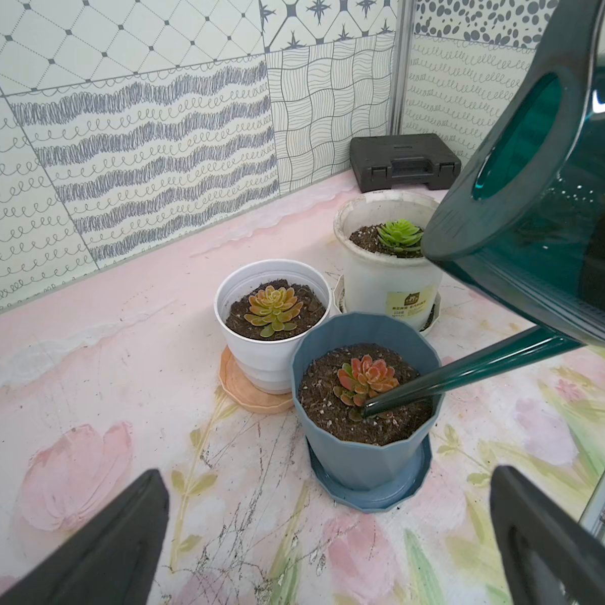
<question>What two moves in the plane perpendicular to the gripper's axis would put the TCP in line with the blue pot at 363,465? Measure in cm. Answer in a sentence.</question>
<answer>It's 2.8 centimetres right and 15.3 centimetres down.</answer>
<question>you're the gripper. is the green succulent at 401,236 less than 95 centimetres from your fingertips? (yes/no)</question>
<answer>yes</answer>
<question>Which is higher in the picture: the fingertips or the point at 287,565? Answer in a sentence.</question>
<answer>The fingertips are higher in the picture.</answer>
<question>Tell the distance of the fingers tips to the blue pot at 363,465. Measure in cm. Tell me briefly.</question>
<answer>Around 20.1 centimetres, I'd say.</answer>
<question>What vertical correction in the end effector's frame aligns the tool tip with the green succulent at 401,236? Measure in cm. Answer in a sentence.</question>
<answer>It's 5.1 centimetres down in the gripper's frame.</answer>
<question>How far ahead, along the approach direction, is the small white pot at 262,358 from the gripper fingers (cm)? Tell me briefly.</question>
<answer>22.2 centimetres or so.</answer>
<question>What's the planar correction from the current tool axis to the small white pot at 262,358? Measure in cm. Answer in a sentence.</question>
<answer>You'd move 6.8 centimetres left and 12.5 centimetres down.</answer>
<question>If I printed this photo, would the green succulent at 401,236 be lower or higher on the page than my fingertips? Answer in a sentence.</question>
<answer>In the photo, the green succulent at 401,236 appears higher than the fingertips.</answer>
